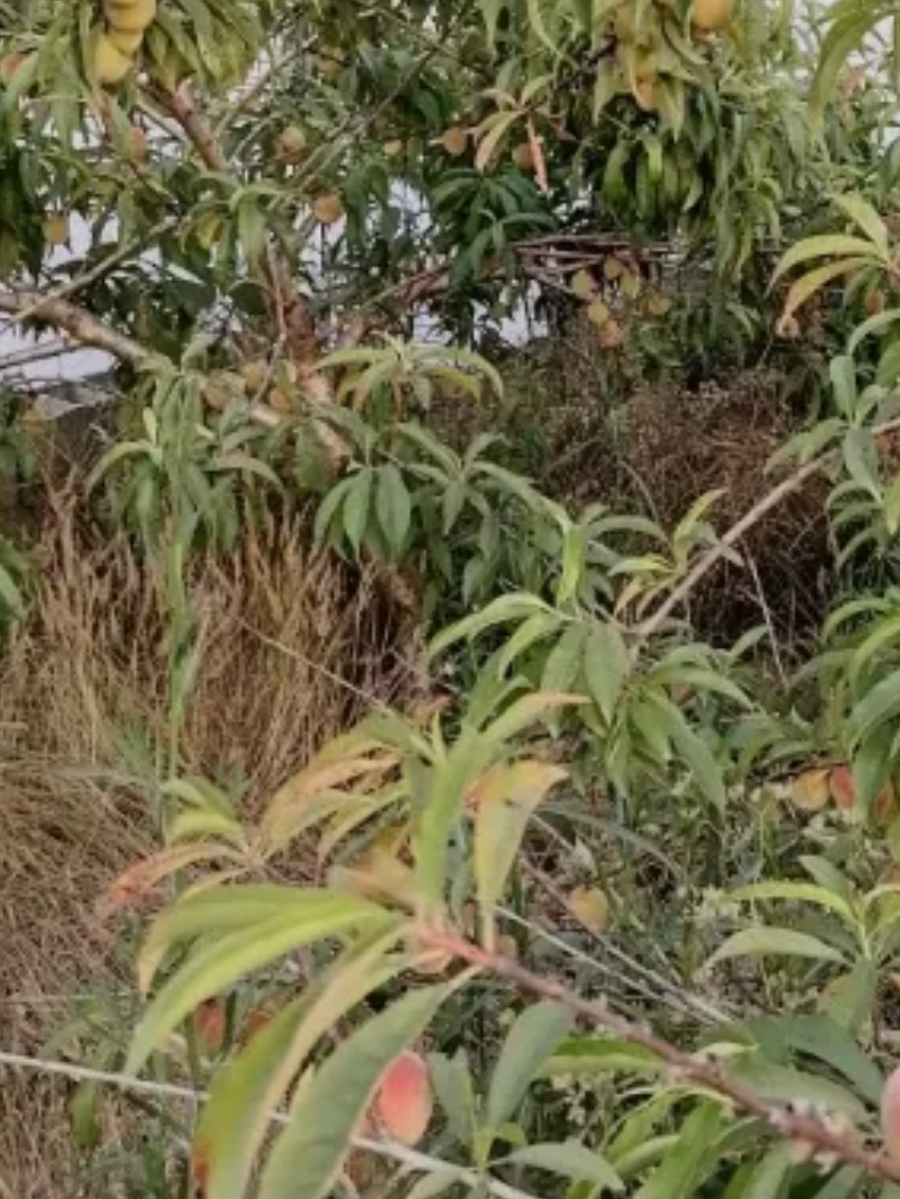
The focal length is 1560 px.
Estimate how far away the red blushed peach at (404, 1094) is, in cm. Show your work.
Edges: (405, 1050), (405, 1148)
Physical size ≈ 4.4 cm
Size in the image = 1148 − 1050 = 98 px
Distance from the camera = focal length × physical size ÷ size in the image = 1560 × 4.4 ÷ 98 = 70.0 cm
